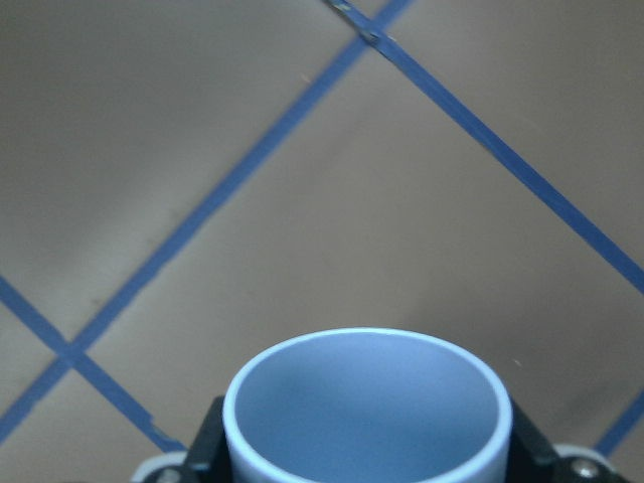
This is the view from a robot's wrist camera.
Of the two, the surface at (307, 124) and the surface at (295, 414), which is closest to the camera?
the surface at (295, 414)
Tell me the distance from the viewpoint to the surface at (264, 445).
7.9 in
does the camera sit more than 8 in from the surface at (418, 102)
yep
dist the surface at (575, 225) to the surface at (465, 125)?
3.2 in
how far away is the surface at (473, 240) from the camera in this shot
10.0 in
